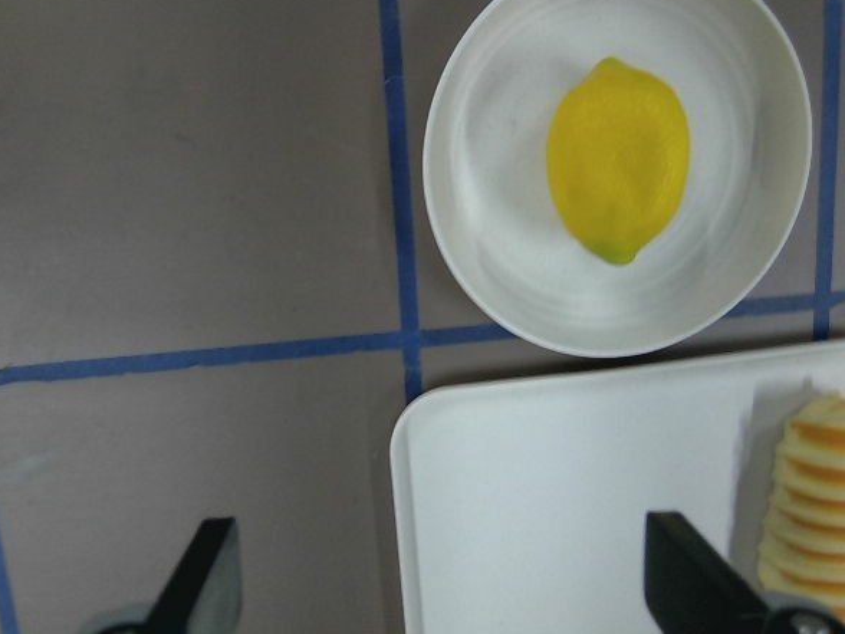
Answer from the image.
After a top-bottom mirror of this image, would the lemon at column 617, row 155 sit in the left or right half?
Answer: Right.
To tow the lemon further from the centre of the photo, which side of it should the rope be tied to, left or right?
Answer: Right.
